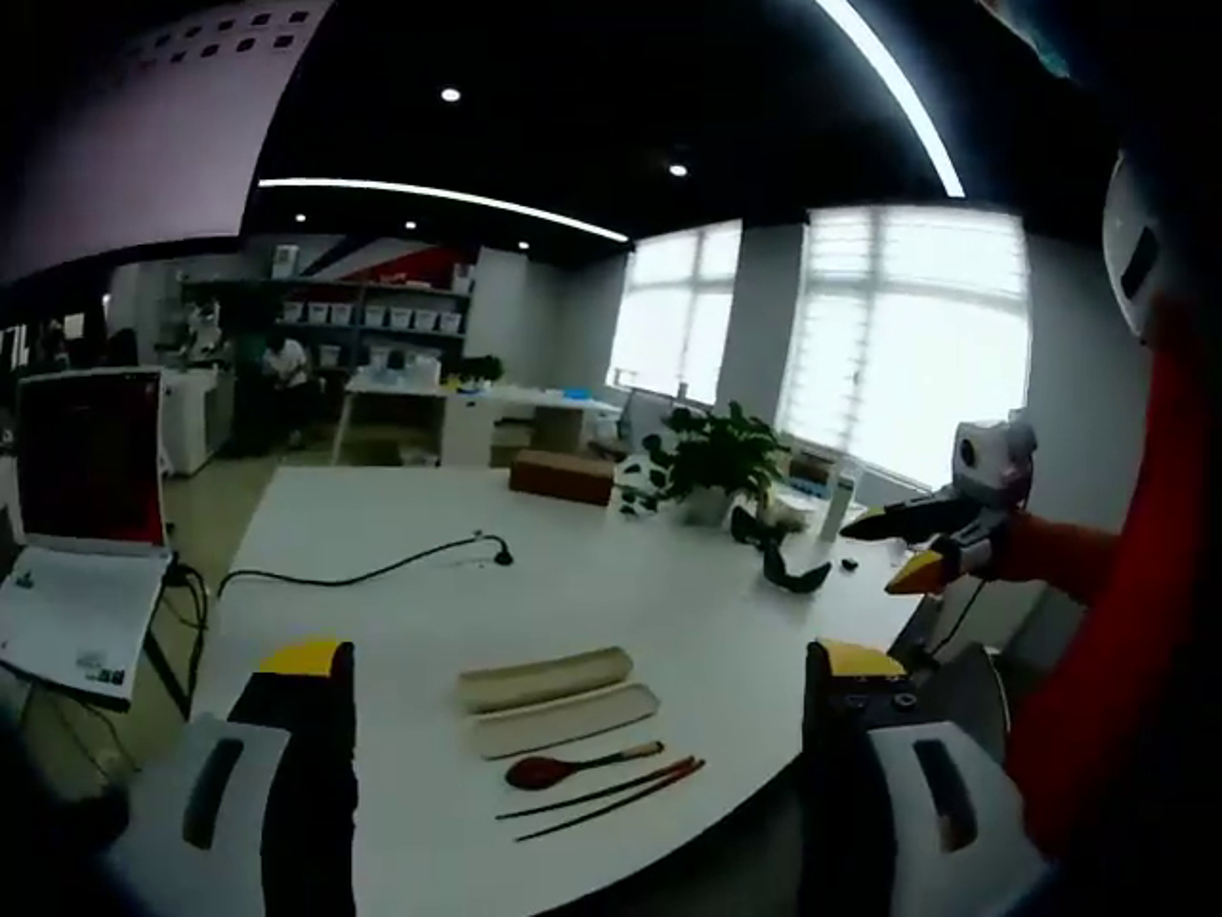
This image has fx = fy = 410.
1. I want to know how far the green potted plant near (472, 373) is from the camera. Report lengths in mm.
3444 millimeters.
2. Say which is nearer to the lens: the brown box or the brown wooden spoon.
The brown wooden spoon.
